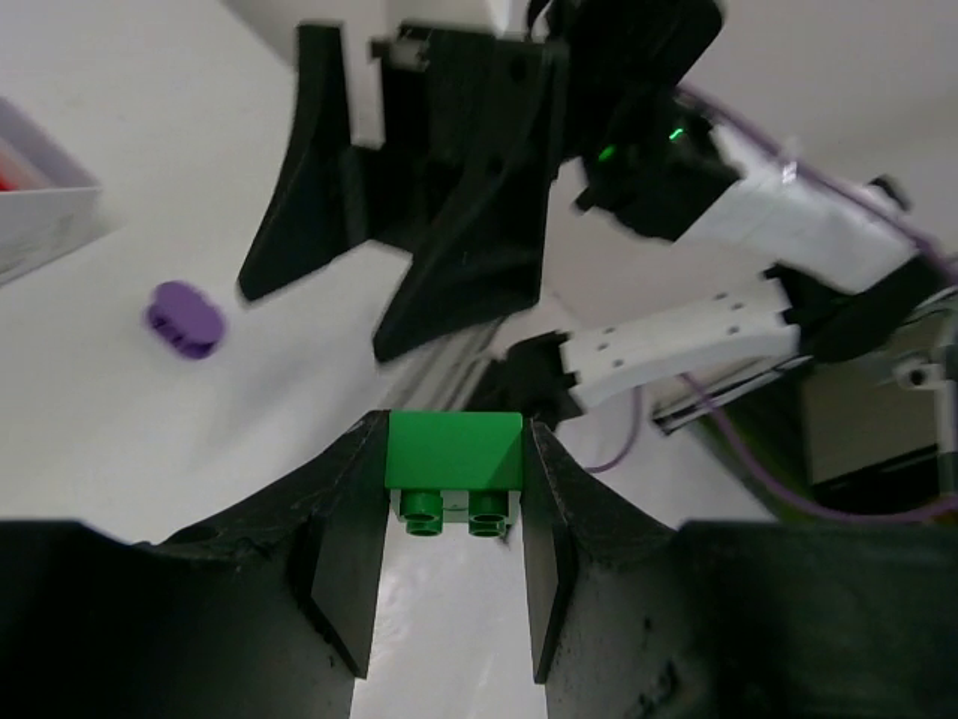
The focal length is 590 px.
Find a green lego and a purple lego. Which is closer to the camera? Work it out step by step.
Green lego: at (454, 463), depth ~ 13.6 cm
Purple lego: at (181, 315), depth ~ 47.1 cm
Comparison: 13.6 < 47.1
Closer: green lego
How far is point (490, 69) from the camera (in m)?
0.210
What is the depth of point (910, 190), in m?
0.635
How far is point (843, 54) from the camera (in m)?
0.591
